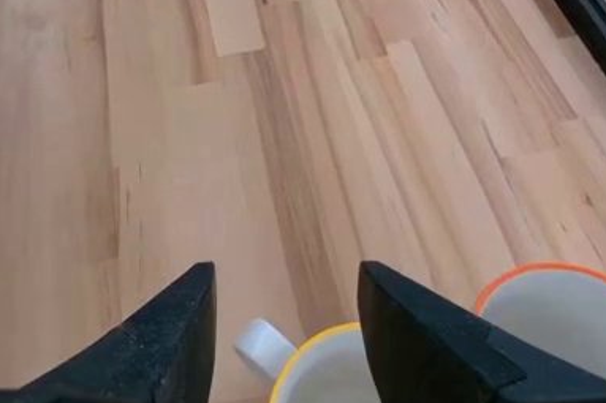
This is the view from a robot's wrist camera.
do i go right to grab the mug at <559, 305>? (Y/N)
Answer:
Y
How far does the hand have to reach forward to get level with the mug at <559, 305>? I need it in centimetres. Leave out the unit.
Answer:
10.4
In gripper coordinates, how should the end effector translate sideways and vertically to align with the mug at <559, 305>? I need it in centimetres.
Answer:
right by 13.3, down by 7.4
